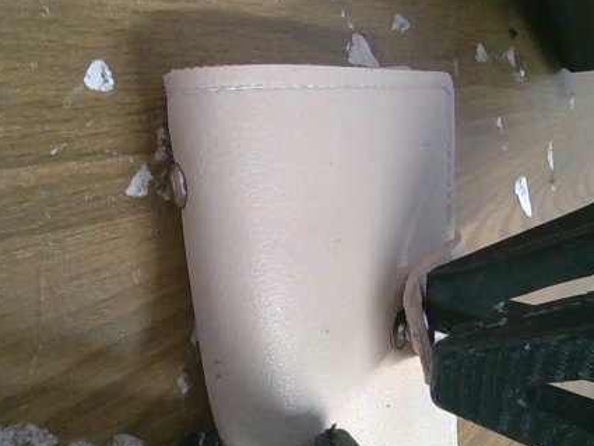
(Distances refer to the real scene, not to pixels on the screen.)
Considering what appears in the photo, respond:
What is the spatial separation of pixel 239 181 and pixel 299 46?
45 mm

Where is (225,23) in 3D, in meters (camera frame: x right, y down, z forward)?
(-0.012, -0.034, 0.096)

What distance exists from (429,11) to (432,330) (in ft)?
0.283

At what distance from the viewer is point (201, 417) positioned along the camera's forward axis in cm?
9.4

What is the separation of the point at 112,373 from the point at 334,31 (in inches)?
3.24

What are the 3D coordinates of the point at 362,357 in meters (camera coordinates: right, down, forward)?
(0.012, 0.025, 0.101)

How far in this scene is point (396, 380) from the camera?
111 millimetres

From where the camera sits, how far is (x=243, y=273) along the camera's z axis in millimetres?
79

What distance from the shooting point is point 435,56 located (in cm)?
15.5

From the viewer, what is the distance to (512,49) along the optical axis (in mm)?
197

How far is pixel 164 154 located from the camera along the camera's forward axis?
0.284ft

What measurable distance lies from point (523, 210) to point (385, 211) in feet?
0.431

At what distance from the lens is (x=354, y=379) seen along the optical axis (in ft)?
0.327

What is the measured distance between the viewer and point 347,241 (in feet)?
0.313

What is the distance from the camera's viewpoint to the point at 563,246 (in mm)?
106

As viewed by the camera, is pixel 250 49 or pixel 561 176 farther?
pixel 561 176

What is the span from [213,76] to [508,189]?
0.154 m

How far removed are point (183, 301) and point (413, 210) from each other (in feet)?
0.161

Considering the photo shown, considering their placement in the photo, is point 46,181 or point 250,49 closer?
point 46,181

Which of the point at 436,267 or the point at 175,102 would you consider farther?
the point at 436,267

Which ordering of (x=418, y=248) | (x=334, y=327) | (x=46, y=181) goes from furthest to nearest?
(x=418, y=248)
(x=334, y=327)
(x=46, y=181)

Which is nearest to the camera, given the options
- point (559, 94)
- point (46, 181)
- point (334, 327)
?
point (46, 181)

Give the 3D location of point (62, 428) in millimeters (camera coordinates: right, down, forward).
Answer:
(-33, 29, 74)
